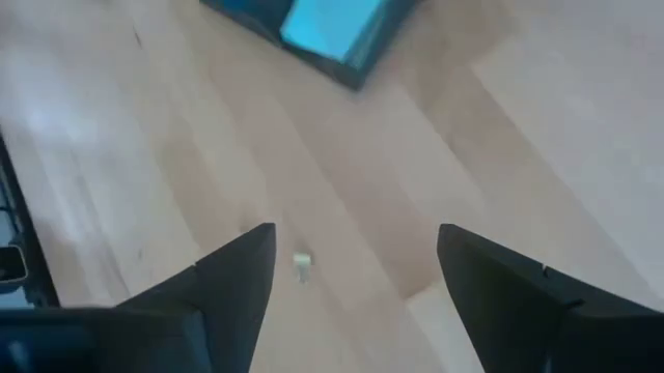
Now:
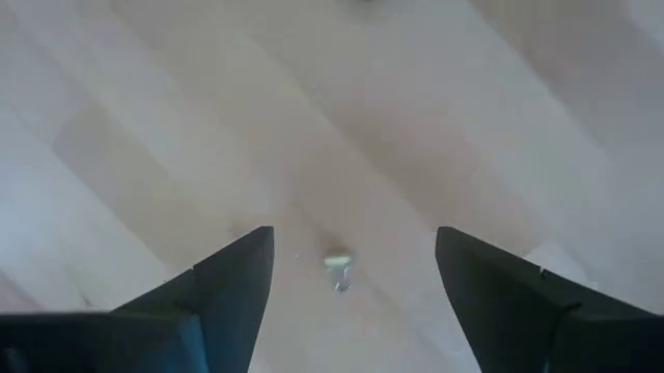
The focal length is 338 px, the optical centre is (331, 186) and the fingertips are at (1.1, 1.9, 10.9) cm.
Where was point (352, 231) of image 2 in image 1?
[317, 240]
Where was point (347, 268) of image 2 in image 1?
[308, 268]
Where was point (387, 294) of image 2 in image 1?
[332, 294]
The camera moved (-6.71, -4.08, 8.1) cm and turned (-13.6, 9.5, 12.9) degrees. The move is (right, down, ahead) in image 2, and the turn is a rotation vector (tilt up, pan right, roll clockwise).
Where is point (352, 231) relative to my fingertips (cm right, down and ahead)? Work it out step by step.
Match in image 1: (317, 240)
Lens distortion: small
With the camera's turn undone = (317, 240) rotated by (13.6, -9.5, -12.9) degrees = (264, 168)
Shift in x = 264 - 352 = -88 px
Pixels from centre = 264 - 331 = -67 px
Depth = (focal length * move right - pixels from centre * move ahead) / shift = (338 * (-6.71) - (-67) * 8.1) / (-88) = (-2267.98 - (-542.7)) / (-88) = -1725.28 / (-88) = 19.6 cm
Right of the camera = (x - centre x) * depth / focal length = (352 - 331) * 19.6 / 338 = 1.2 cm
Down from the camera = (y - centre y) * depth / focal length = (231 - 186) * 19.6 / 338 = 2.6 cm
Offset = (right, down, depth) - fingertips = (1.2, 2.6, 19.6) - (1.1, 1.9, 10.9) = (0.1, 0.7, 8.7) cm
Is that point where the fingertips would close? no
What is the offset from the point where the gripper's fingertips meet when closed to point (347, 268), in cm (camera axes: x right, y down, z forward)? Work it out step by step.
Match in image 1: (308, 268)
Lens distortion: small
With the camera's turn undone = (308, 268) rotated by (13.6, -9.5, -12.9) degrees = (262, 197)
Shift in x = 262 - 347 = -85 px
Pixels from centre = 262 - 331 = -69 px
Depth = (focal length * move right - pixels from centre * move ahead) / shift = (338 * (-6.71) - (-69) * 8.1) / (-85) = (-2267.98 - (-558.9)) / (-85) = -1709.08 / (-85) = 20.1 cm
Right of the camera = (x - centre x) * depth / focal length = (347 - 331) * 20.1 / 338 = 1.0 cm
Down from the camera = (y - centre y) * depth / focal length = (268 - 186) * 20.1 / 338 = 4.9 cm
Offset = (right, down, depth) - fingertips = (1.0, 4.9, 20.1) - (1.1, 1.9, 10.9) = (-0.1, 3.0, 9.2) cm
Is that point where the fingertips would close? no
